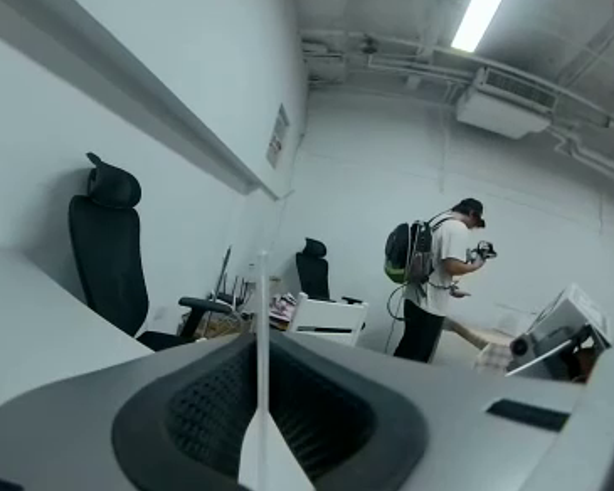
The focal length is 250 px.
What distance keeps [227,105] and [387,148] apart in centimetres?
201.2

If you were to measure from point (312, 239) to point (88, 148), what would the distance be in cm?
212.1

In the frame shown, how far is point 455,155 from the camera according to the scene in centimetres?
263.1

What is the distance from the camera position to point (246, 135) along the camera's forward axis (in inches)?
60.33

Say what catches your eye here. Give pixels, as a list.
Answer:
- card (268, 464)

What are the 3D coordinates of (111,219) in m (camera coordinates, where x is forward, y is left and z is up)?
(0.708, 0.664, 0.078)

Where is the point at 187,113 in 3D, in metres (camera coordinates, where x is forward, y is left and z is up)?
(0.969, 0.528, 0.600)

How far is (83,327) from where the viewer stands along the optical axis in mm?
358

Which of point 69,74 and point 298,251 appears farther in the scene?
point 298,251

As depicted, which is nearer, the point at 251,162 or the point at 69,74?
the point at 69,74

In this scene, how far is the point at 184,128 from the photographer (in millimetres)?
1120

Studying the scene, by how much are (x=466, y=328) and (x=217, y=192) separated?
1995 millimetres

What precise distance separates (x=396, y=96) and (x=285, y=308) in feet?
8.57

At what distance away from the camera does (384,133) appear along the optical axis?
2.70 m

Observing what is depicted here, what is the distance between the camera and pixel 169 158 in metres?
1.08

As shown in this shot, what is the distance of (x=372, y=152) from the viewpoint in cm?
270.5

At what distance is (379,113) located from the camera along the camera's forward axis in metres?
2.70

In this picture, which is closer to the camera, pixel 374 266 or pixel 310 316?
pixel 310 316
